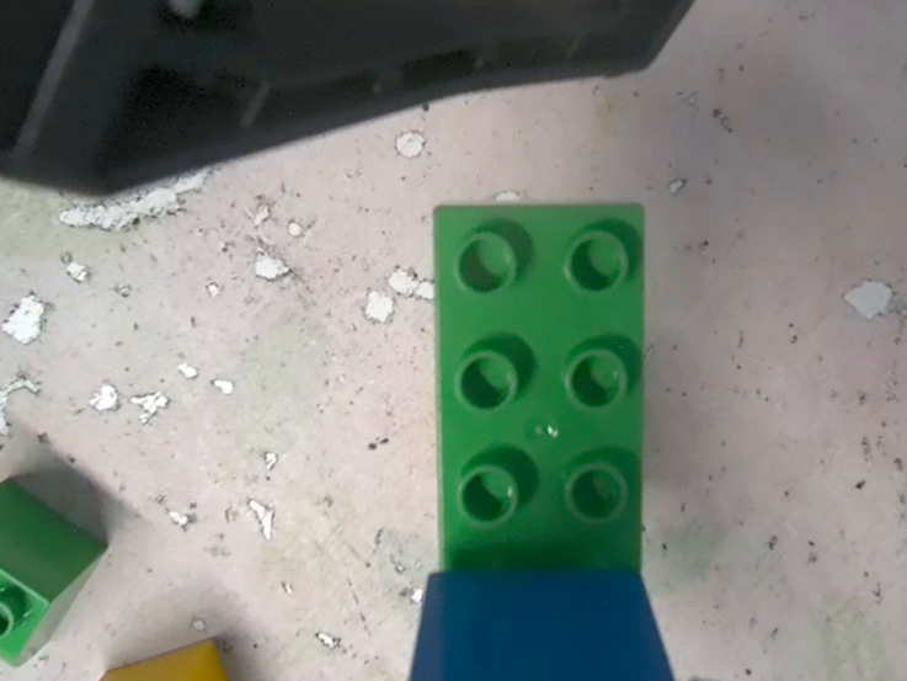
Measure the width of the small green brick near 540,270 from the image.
~2.9 centimeters

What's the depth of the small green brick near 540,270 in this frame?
~11.9 centimeters

